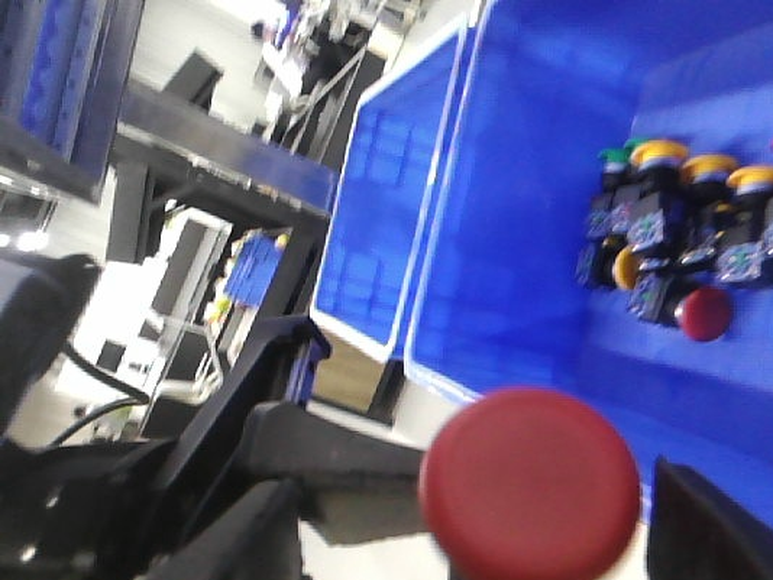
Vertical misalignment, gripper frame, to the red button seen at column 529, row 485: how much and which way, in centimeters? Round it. 1 centimeter up
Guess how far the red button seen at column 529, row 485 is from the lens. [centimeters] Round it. 11 centimeters
